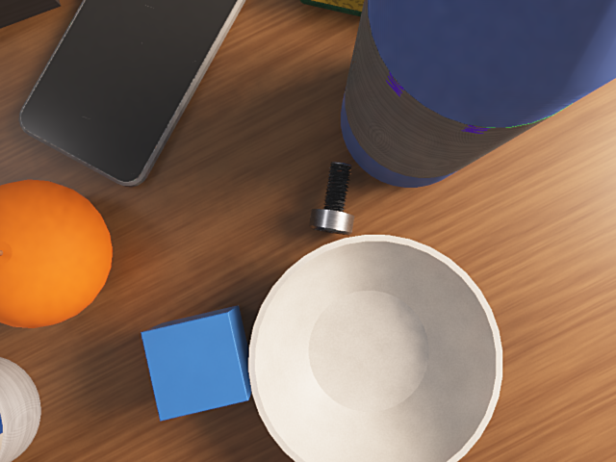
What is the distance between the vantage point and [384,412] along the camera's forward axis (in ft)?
1.038

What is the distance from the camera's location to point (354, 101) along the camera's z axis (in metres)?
0.249

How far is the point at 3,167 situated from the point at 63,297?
4.00 inches

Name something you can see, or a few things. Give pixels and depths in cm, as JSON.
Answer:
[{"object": "cube", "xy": [198, 363], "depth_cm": 28.1}, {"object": "bowl", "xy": [375, 355], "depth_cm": 31.9}]

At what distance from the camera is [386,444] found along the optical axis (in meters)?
0.304

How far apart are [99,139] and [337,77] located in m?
0.132

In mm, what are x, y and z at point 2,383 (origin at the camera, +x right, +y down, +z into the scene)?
(-151, 75, 296)

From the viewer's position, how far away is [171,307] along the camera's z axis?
324mm

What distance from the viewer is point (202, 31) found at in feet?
1.058

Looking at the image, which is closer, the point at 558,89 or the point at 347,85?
the point at 558,89

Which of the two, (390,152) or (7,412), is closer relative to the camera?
(390,152)

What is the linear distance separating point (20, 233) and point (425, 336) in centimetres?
20.4

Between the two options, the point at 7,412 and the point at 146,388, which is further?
the point at 146,388

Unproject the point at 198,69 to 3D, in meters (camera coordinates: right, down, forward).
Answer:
(-0.059, -0.086, 0.322)

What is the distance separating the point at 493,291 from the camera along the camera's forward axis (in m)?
0.324

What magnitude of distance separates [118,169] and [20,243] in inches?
2.91

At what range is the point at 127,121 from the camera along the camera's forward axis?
32.0 cm

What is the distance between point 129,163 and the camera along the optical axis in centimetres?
31.9
